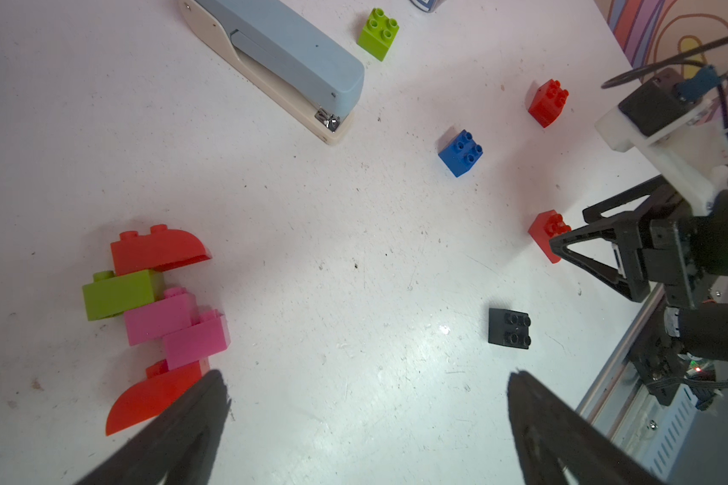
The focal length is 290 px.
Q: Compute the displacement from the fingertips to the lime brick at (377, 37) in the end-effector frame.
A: 0.6 inches to the right, then 4.5 inches up, then 10.6 inches forward
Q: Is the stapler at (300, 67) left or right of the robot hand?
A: Left
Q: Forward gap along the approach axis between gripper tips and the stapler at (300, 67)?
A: 6.7 inches
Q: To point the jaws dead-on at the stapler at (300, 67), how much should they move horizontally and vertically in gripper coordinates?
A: 1.7 inches to the left, then 3.5 inches up
